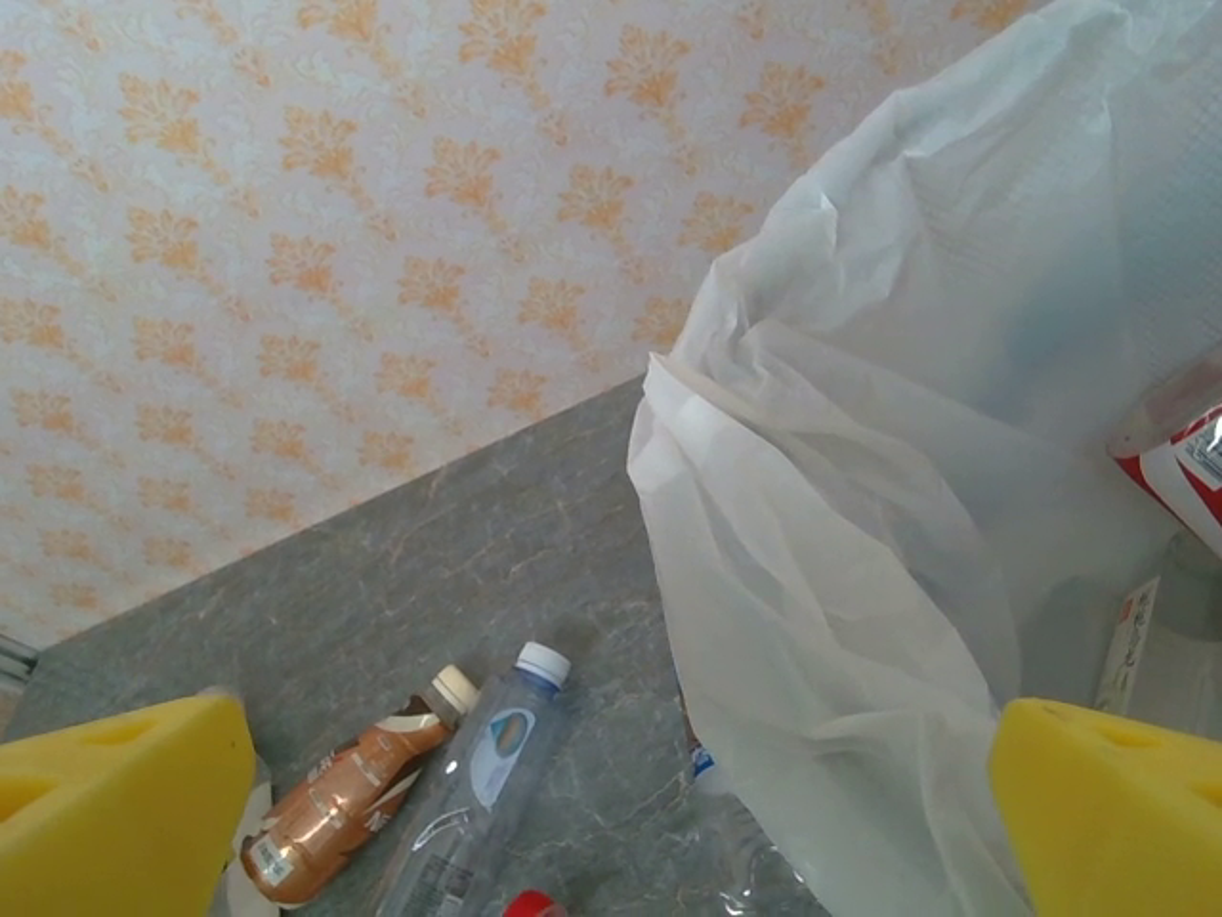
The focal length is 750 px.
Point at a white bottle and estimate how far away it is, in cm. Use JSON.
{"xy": [443, 868], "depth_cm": 39.4}
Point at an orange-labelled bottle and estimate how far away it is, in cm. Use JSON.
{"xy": [312, 831], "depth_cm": 44.3}
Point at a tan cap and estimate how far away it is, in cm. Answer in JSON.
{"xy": [451, 682], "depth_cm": 49.4}
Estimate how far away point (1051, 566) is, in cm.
32.4
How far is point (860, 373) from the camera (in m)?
0.210
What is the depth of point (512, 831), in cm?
44.2
